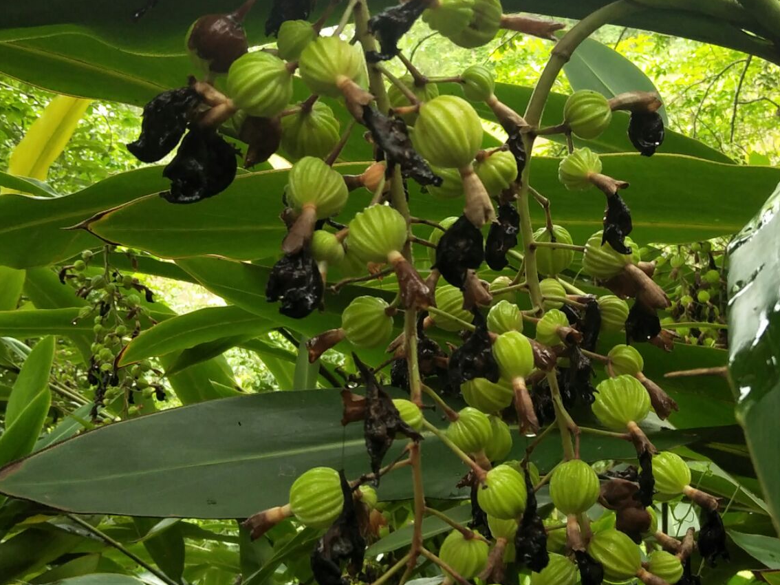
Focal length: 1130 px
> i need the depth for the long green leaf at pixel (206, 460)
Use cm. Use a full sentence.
From the viewpoint of this photo, the long green leaf at pixel (206, 460) is 45.0 centimetres away.
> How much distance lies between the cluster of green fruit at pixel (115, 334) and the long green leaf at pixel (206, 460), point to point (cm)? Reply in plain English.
Straight-line distance, the cluster of green fruit at pixel (115, 334) to the long green leaf at pixel (206, 460): 35.7 centimetres.
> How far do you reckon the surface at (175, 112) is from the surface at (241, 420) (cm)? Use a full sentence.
The distance from the surface at (175, 112) to the surface at (241, 420) is 21.7 centimetres.
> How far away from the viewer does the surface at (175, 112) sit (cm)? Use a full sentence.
Seen from the camera, the surface at (175, 112) lies at a depth of 27.2 centimetres.
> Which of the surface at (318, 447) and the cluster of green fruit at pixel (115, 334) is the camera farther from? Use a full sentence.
Between the surface at (318, 447) and the cluster of green fruit at pixel (115, 334), the one lying at greater depth is the cluster of green fruit at pixel (115, 334).
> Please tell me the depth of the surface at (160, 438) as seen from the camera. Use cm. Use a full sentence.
Measured from the camera, the surface at (160, 438) is 44.5 centimetres away.
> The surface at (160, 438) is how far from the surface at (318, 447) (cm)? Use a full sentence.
Measured point to point, the surface at (318, 447) and the surface at (160, 438) are 6.3 centimetres apart.
